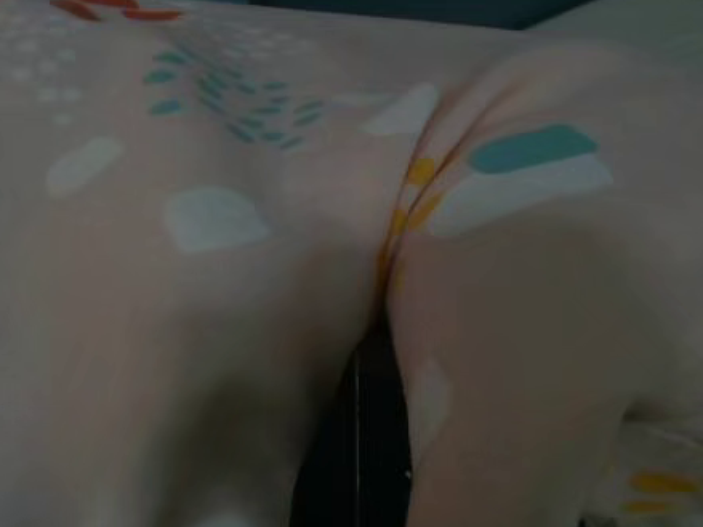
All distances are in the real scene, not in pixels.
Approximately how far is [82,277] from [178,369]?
20 millimetres

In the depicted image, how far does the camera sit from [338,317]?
91 millimetres

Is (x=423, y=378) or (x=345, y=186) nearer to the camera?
(x=423, y=378)

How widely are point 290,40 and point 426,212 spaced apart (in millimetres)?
71

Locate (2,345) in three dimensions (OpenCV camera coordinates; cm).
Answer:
(-4.4, 1.0, 8.2)

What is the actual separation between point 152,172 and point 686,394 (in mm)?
81

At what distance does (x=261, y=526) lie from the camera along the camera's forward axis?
0.248 feet

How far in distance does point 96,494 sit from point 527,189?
68 millimetres

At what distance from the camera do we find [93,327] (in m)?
0.08

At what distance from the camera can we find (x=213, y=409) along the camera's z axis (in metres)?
0.08

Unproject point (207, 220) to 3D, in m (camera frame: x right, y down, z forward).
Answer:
(-0.021, -0.006, 0.093)

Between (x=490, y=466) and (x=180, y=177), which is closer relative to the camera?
(x=490, y=466)

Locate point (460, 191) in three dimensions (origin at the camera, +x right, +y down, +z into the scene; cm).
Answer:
(1.6, -1.1, 9.6)

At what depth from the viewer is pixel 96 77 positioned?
0.11m

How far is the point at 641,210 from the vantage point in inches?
3.39

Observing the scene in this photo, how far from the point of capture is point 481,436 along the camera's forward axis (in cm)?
6.6

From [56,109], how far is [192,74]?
25 millimetres

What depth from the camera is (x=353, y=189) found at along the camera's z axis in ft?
0.34

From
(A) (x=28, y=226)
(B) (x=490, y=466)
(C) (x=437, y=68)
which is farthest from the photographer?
(C) (x=437, y=68)

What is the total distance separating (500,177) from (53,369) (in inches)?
2.62

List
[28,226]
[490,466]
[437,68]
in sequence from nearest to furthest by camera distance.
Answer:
[490,466]
[28,226]
[437,68]

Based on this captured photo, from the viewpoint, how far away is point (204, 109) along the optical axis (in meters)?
0.11

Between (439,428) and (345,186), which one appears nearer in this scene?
(439,428)
